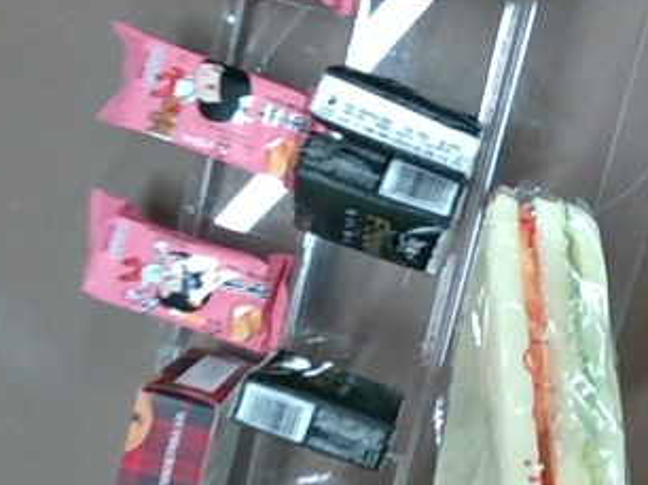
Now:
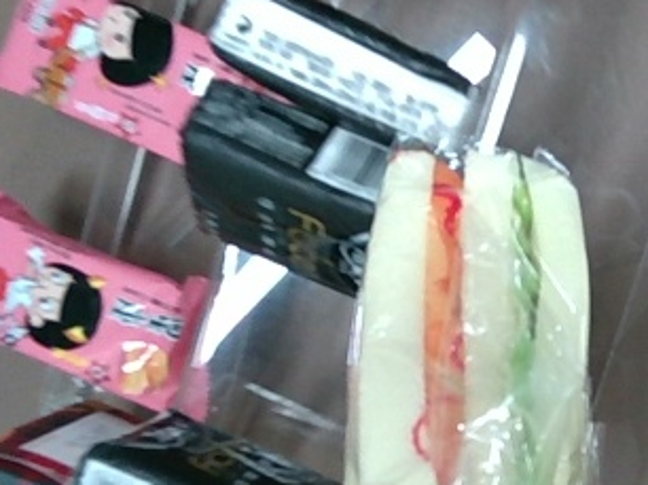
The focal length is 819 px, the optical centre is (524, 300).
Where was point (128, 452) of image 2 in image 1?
[269, 377]
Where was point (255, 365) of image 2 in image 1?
[310, 313]
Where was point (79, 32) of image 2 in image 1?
[180, 84]
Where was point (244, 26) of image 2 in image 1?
[332, 100]
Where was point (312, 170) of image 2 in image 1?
[381, 190]
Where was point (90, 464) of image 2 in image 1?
[247, 386]
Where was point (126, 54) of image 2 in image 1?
[216, 98]
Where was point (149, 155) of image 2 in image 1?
[217, 161]
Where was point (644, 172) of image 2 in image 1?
[589, 155]
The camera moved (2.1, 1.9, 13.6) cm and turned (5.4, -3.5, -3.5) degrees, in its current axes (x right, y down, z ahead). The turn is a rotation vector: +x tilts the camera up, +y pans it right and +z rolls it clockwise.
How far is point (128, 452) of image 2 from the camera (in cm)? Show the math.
In image 1: (269, 377)
Lens distortion: small
Without the rotation = (269, 377) rotated by (-5.4, 3.5, 3.5) degrees = (314, 440)
Disparity in x = 314 − 128 = 186 px
Pixels from centre = 314 − 524 = -210 px
Depth = (focal length × move right − pixels from centre × move ahead) ÷ disparity = (819 × 2.1 − (-210) × 13.6) ÷ 186 = (1719.9 − (-2856)) ÷ 186 = 4575.9 ÷ 186 = 24.6 cm
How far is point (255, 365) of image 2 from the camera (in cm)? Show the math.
In image 1: (310, 313)
Lens distortion: small
Without the rotation = (310, 313) rotated by (-5.4, 3.5, 3.5) degrees = (359, 378)
Disparity in x = 359 − 255 = 104 px
Pixels from centre = 359 − 524 = -165 px
Depth = (focal length × move right − pixels from centre × move ahead) ÷ disparity = (819 × 2.1 − (-165) × 13.6) ÷ 104 = (1719.9 − (-2244)) ÷ 104 = 3963.9 ÷ 104 = 38.1 cm
